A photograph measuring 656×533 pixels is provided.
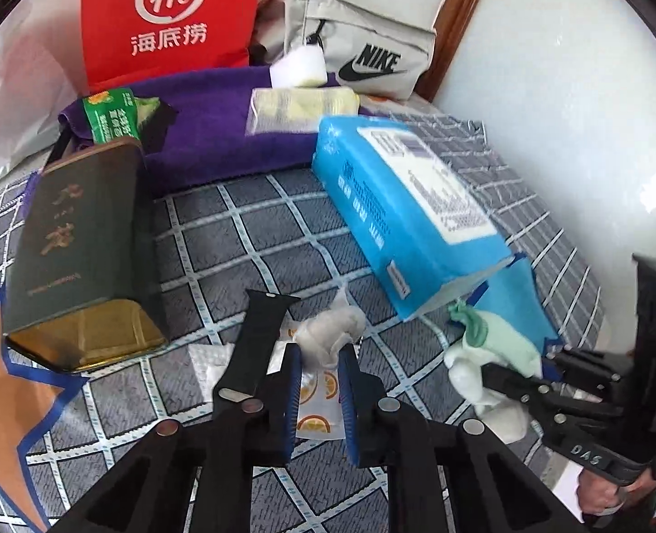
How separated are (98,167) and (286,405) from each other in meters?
0.154

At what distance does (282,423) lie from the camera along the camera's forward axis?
2.68 inches

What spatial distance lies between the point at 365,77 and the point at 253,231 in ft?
1.193

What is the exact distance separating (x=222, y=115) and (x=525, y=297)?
36.3 cm

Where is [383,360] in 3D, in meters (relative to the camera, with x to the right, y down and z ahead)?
(0.033, 0.055, 0.155)

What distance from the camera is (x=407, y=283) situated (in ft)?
0.522

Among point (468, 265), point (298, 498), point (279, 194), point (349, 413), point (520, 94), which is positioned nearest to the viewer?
point (349, 413)

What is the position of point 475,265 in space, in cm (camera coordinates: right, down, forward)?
(8.5, -0.1, 14.5)

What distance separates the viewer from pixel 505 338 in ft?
0.424

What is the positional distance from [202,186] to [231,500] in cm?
20.8

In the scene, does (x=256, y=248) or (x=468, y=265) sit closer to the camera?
(x=468, y=265)

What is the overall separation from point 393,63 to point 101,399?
1.822ft

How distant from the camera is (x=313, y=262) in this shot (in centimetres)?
18.3

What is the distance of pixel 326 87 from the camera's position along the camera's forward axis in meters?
0.301

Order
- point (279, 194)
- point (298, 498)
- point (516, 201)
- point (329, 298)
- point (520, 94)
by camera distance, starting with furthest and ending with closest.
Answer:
point (520, 94) > point (516, 201) > point (279, 194) > point (329, 298) > point (298, 498)

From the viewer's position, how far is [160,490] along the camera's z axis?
0.122 ft

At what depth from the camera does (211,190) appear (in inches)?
7.75

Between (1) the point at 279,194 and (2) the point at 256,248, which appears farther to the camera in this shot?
(1) the point at 279,194

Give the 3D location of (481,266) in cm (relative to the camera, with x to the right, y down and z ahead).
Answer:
(9.1, -0.1, 14.7)

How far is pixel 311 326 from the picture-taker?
0.123 meters

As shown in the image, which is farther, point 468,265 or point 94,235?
point 468,265

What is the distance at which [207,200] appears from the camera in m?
0.190

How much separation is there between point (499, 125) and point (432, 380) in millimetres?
633
